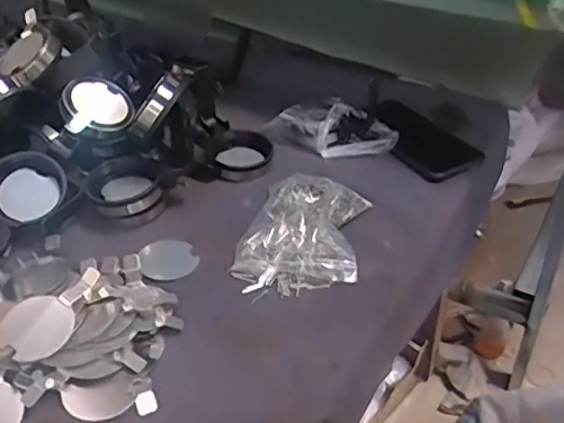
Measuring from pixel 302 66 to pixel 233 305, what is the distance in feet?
1.57

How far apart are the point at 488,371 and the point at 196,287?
2.235ft

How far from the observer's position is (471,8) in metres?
0.59

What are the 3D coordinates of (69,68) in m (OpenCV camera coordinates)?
(-0.211, -0.142, 0.622)

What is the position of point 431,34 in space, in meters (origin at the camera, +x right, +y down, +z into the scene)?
(0.166, -0.197, 0.690)

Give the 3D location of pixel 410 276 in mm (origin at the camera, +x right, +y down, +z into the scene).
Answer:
(121, 61, 586)

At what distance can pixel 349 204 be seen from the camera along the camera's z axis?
0.60 metres

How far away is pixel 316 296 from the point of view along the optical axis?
1.726 feet

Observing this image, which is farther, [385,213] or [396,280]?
[385,213]

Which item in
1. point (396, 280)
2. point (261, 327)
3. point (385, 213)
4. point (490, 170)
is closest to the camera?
point (261, 327)

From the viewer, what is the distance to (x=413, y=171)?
2.185 feet

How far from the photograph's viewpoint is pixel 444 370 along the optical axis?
1034 millimetres

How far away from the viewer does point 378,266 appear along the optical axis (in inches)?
21.65

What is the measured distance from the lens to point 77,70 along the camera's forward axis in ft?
2.03

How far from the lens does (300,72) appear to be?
903 millimetres

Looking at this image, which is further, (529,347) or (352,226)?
(529,347)

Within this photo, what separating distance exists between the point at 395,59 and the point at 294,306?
1.333ft

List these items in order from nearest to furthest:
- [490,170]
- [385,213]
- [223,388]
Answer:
[223,388] → [385,213] → [490,170]

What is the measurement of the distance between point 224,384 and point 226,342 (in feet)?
0.14

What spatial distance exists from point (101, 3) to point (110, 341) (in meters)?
0.70

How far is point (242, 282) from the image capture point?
21.24 inches

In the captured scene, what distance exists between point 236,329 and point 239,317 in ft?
0.04

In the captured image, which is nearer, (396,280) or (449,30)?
(396,280)
